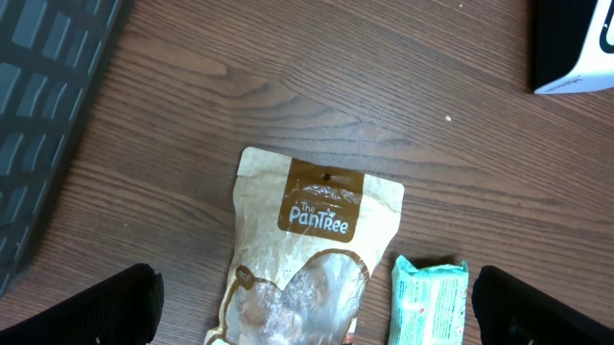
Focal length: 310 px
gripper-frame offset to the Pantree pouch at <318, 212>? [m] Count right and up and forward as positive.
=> [0.010, -0.077, 0.157]
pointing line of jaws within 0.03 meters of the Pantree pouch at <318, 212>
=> no
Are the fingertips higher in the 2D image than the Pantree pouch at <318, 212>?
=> no
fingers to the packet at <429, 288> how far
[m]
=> 0.237
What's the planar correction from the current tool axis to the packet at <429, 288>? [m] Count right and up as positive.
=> [0.113, -0.152]
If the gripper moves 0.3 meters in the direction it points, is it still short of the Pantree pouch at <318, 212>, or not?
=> no
